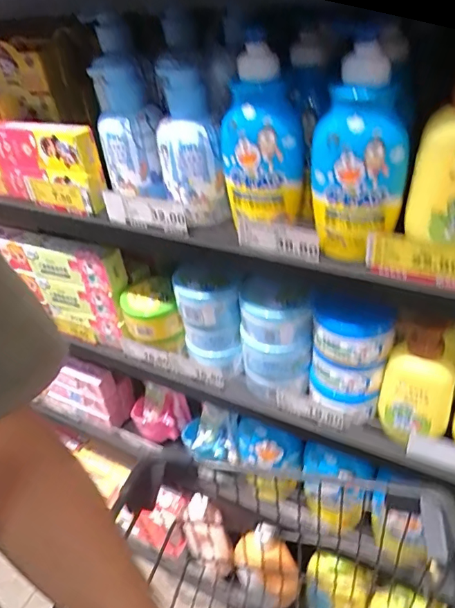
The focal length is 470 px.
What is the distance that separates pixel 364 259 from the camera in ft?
1.452

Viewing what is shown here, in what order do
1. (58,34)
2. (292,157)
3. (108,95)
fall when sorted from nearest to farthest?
(292,157)
(108,95)
(58,34)

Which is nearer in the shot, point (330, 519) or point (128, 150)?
point (128, 150)

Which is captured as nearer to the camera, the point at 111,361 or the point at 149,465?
the point at 149,465

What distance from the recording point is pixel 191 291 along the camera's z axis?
1.952 ft

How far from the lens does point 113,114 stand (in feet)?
1.726

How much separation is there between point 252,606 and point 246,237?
91.1 cm

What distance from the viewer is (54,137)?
556 millimetres

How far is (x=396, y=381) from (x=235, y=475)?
411 mm

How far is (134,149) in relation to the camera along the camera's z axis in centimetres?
53.6

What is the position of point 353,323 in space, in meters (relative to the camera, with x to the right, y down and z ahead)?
(0.137, 0.021, 0.515)

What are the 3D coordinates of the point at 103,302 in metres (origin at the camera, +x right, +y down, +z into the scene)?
(-0.185, -0.003, 0.705)

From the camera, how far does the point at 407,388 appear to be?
1.688ft

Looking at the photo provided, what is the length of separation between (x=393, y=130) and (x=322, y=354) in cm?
26.5

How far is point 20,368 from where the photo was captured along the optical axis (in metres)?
0.278

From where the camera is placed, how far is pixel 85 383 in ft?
2.960

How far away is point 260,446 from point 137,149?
482 millimetres

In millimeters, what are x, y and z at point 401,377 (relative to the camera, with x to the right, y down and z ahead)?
(190, 81, 518)

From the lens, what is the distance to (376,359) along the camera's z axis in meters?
0.525

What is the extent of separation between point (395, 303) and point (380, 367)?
0.115m

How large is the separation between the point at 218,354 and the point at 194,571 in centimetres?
66.9

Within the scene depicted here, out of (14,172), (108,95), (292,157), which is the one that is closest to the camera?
(292,157)

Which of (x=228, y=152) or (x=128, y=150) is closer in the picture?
(x=228, y=152)
